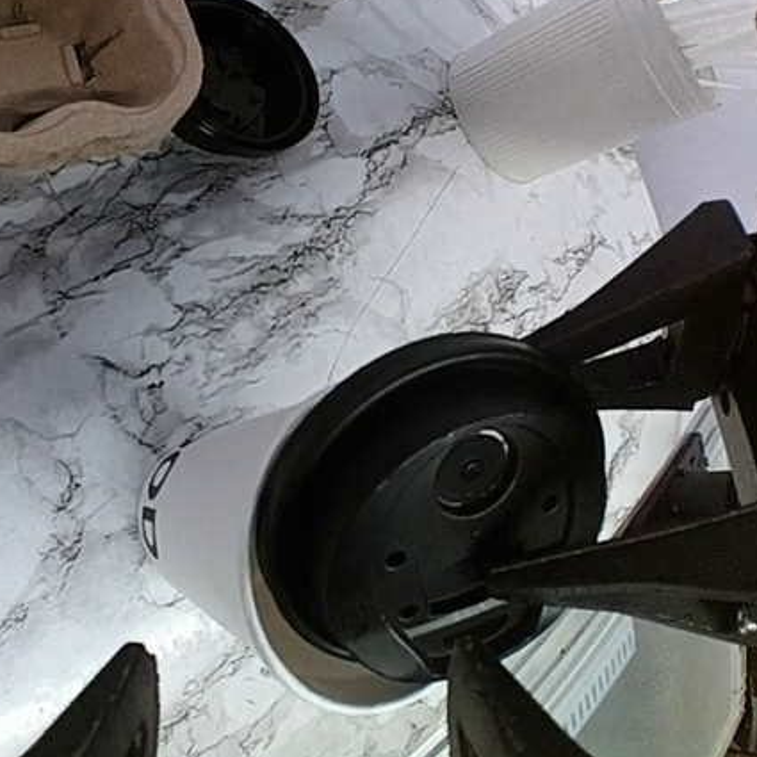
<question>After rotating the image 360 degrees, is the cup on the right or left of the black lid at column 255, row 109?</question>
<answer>right</answer>
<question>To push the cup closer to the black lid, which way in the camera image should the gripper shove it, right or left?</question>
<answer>left</answer>
